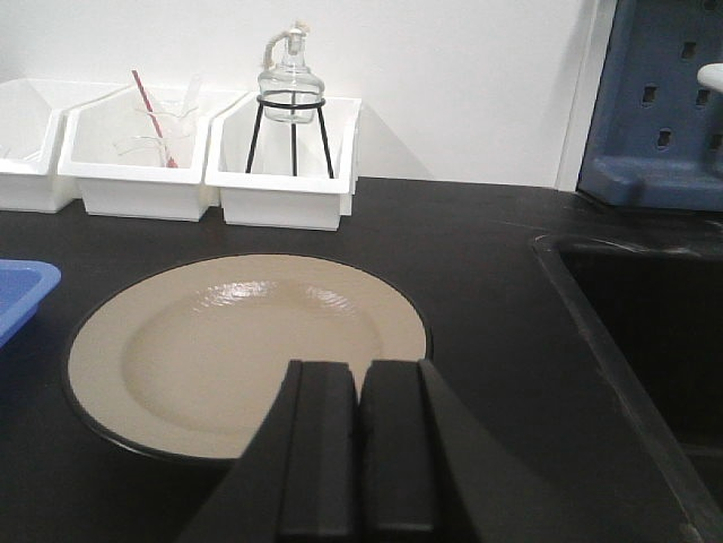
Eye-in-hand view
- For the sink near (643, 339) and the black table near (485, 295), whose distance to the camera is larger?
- The sink
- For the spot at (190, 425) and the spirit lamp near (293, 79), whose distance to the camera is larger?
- The spirit lamp near (293, 79)
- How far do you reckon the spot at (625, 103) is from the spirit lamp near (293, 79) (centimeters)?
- 43.2 cm
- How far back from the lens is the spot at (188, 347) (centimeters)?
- 38.6 cm
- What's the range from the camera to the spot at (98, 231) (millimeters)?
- 606 mm
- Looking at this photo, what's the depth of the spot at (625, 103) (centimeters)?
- 73.5 cm
